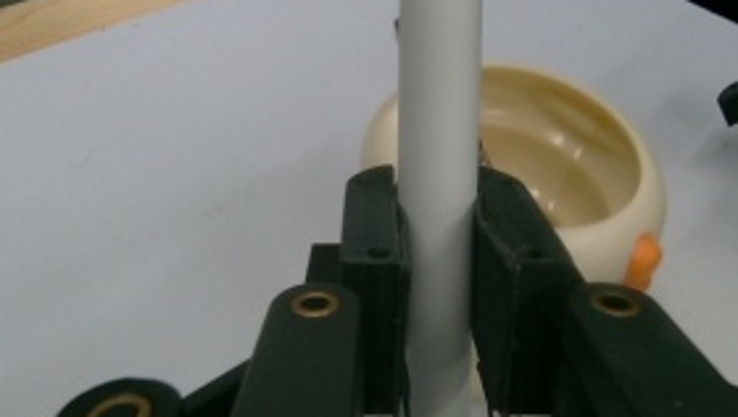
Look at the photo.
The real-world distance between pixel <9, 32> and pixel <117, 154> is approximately 175 millimetres.
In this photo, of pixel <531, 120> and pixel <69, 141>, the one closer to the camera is pixel <531, 120>.
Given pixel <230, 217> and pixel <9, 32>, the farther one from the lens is pixel <9, 32>.
